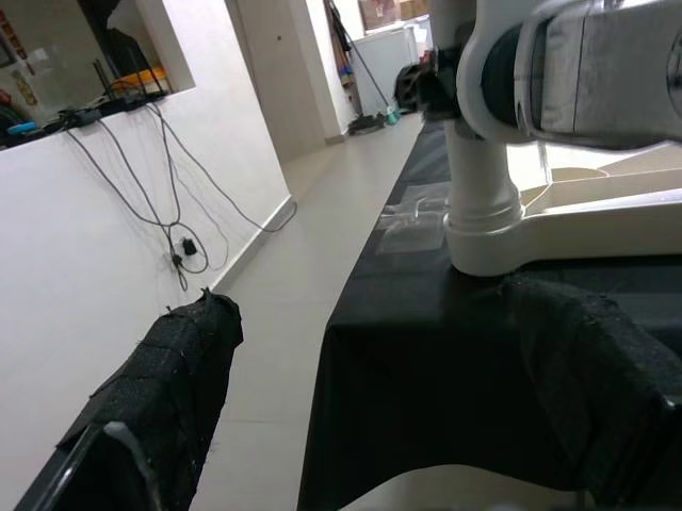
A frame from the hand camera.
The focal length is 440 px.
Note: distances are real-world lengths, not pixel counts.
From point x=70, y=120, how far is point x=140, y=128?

Roughly 228 mm

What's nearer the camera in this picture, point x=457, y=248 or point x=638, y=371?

Point x=638, y=371

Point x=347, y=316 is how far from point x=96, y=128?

Roughly 1185 mm

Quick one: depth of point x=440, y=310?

Roughly 326 mm

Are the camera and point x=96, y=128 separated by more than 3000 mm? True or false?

False

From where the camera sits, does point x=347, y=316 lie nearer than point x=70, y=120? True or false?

True

